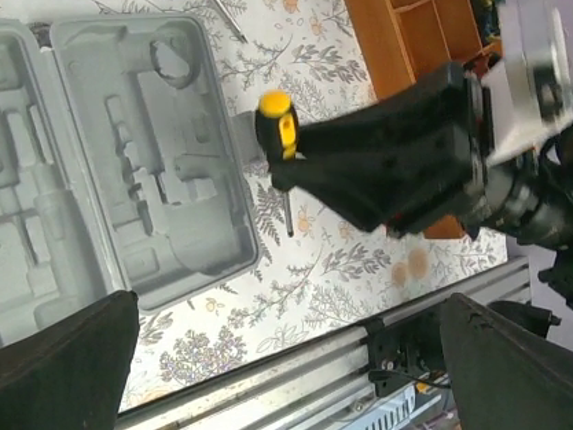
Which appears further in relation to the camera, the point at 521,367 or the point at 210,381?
the point at 210,381

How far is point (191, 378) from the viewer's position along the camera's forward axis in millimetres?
414

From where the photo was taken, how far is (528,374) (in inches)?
3.61

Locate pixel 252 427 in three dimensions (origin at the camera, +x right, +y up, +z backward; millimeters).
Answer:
(-29, -183, -452)

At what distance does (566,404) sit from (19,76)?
354 mm

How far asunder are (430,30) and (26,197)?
1.537ft

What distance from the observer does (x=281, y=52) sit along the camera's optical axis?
0.496 meters

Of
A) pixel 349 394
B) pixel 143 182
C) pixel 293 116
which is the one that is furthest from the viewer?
pixel 349 394

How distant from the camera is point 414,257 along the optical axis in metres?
0.627

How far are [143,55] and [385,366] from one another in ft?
1.271

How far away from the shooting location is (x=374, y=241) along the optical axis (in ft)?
1.895

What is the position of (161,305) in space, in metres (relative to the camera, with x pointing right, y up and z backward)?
(-0.087, -0.064, -0.374)

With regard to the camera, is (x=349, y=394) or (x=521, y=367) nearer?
(x=521, y=367)

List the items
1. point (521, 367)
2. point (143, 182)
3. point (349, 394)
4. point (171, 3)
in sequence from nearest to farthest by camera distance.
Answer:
point (521, 367), point (143, 182), point (171, 3), point (349, 394)

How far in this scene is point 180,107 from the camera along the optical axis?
40.9 cm

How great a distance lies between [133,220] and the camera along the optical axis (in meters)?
0.380

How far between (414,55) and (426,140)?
37.4 centimetres

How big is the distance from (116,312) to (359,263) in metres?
0.443

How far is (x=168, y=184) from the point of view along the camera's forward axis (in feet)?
1.297

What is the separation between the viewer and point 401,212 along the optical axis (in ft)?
1.066

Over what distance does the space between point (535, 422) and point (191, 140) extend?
1.172 feet

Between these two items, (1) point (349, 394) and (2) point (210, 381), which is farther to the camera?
(1) point (349, 394)

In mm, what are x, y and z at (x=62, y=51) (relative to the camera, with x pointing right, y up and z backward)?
(-148, 108, -359)
